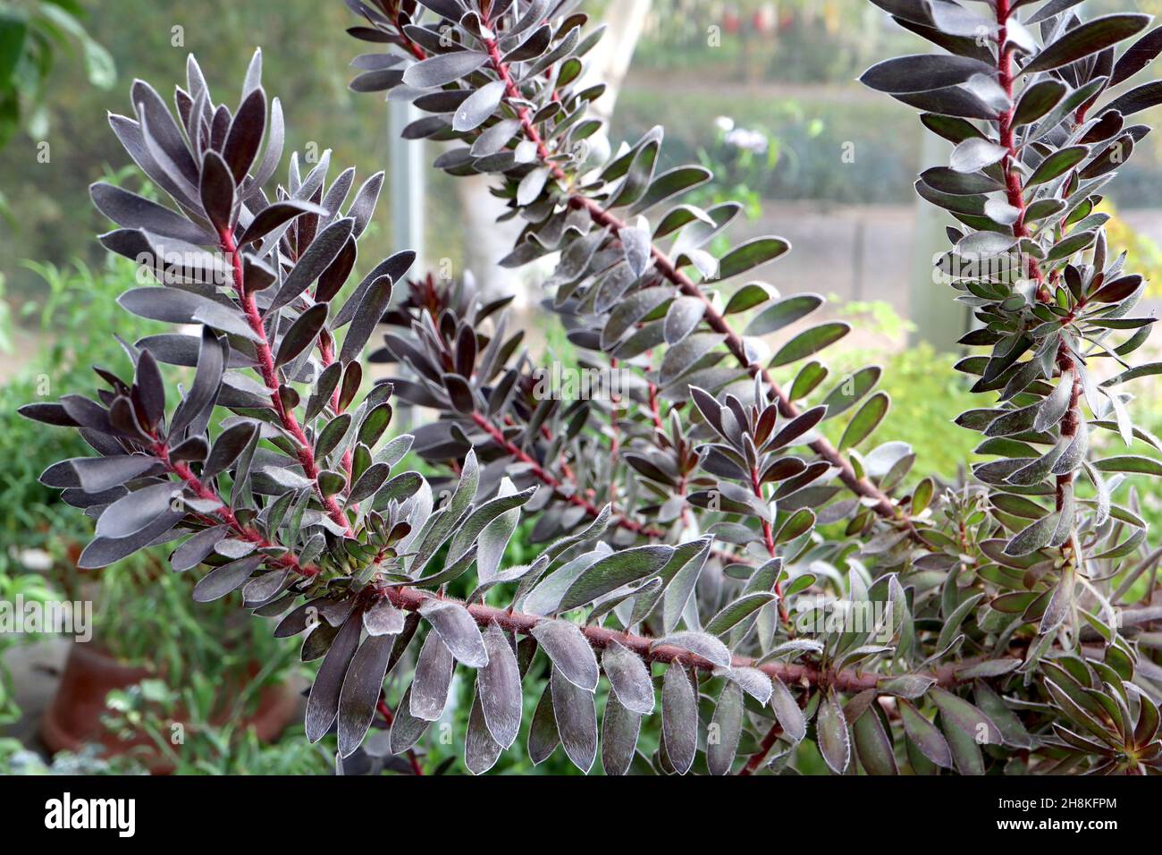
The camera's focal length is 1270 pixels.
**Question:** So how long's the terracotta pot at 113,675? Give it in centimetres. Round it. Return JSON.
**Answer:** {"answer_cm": 25}

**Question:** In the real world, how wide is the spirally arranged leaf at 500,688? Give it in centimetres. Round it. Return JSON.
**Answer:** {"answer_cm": 2}

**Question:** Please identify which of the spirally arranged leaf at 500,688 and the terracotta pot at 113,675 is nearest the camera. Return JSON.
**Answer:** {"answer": "spirally arranged leaf"}

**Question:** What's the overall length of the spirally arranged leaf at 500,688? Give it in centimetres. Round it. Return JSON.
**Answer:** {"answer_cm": 5}

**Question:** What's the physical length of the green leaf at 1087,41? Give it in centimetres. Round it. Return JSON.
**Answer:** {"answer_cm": 6}

